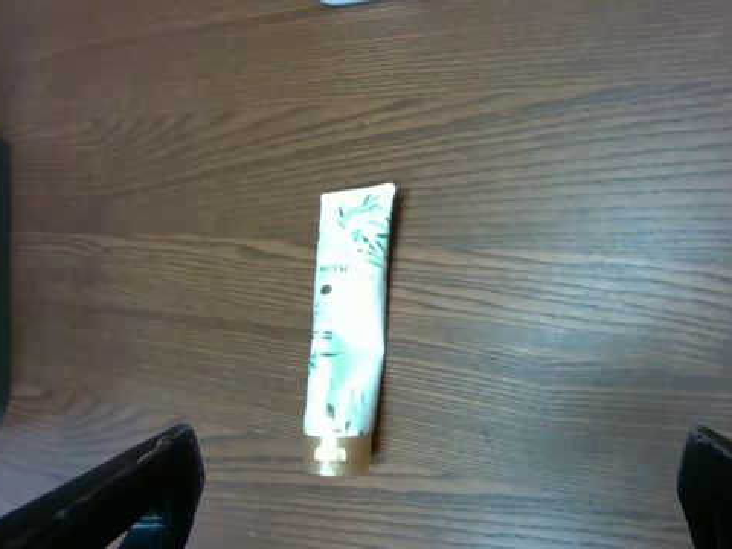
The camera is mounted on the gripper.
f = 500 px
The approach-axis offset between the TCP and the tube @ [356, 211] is 0.290 m.
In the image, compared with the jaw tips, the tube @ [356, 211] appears higher.
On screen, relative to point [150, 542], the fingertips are higher.
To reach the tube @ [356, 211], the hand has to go left.
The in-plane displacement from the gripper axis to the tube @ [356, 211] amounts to 0.064 m left and 0.043 m down.
